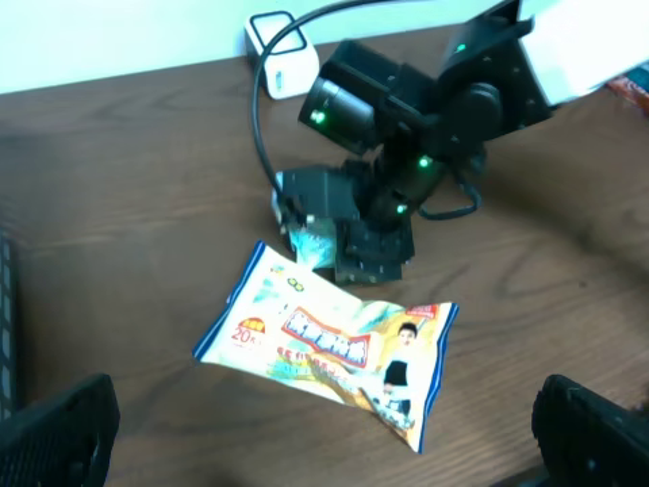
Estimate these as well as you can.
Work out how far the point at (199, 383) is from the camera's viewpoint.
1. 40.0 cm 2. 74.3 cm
1.
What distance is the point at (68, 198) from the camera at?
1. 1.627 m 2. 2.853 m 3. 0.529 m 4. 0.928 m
3.
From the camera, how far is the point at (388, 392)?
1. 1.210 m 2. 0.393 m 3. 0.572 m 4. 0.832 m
2.
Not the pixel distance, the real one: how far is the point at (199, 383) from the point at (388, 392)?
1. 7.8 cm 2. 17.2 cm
2.
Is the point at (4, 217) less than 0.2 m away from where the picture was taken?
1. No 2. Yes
1.
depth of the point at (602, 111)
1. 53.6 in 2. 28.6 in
2.
